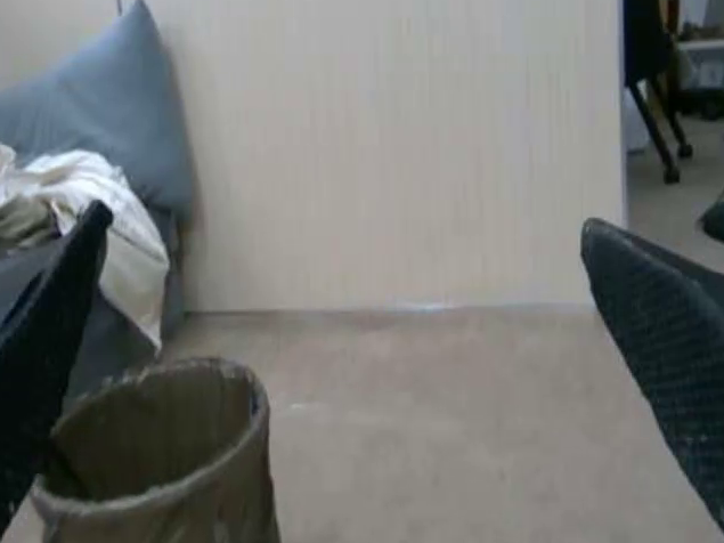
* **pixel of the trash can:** [155, 492]
